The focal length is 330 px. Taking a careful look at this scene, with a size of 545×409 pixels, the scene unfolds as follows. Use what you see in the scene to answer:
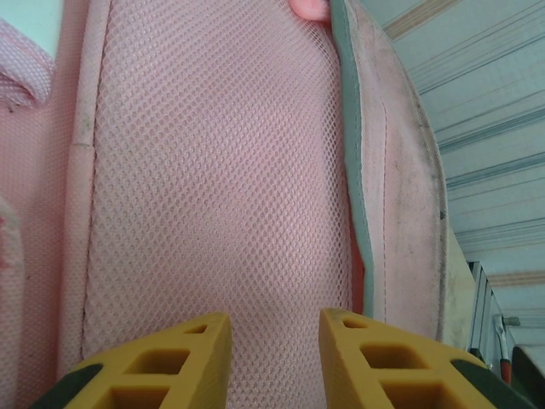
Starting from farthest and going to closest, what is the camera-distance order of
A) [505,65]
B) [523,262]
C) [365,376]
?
[523,262] → [505,65] → [365,376]

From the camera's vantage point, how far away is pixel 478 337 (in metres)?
0.55

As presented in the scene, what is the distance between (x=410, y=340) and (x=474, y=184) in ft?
2.10

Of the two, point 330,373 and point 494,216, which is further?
point 494,216

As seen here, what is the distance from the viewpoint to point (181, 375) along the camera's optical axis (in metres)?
0.06

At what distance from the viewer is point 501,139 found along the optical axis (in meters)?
0.55

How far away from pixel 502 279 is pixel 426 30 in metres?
0.50

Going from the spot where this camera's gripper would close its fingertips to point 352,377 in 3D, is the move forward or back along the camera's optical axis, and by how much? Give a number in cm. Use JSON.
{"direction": "back", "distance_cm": 3.4}

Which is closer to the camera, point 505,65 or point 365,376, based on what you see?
point 365,376

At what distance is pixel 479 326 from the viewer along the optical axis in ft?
1.87

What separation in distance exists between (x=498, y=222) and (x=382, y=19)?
1.395 feet

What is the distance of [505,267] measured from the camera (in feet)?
2.12

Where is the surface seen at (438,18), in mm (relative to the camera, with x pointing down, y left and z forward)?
(-292, -268, 521)

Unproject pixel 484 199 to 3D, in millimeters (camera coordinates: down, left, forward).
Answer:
(-5, -400, 609)

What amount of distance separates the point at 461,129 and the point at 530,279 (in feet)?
1.07

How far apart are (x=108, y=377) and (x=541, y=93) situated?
0.65m

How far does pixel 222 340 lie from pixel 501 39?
24.07 inches

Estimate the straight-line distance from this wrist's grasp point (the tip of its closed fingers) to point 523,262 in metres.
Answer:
0.72

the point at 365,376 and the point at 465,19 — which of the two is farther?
the point at 465,19

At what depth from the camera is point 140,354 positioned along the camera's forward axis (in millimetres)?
70

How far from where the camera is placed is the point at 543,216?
1.870 feet

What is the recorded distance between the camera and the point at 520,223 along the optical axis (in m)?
0.59

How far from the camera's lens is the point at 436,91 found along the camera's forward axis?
57.0cm

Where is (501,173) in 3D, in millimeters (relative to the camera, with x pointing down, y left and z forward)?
(-51, -407, 574)

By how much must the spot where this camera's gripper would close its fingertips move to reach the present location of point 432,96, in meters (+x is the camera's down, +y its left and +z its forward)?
(-0.219, -0.285, 0.484)

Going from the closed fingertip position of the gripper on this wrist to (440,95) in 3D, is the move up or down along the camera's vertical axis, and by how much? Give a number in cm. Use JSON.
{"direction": "up", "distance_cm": 22.0}

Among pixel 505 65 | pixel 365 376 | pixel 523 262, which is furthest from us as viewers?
pixel 523 262
